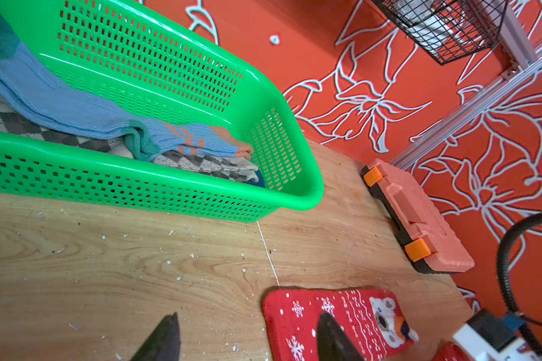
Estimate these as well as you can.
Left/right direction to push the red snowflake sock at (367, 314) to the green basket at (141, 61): left.
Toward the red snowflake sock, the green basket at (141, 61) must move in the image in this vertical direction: down.
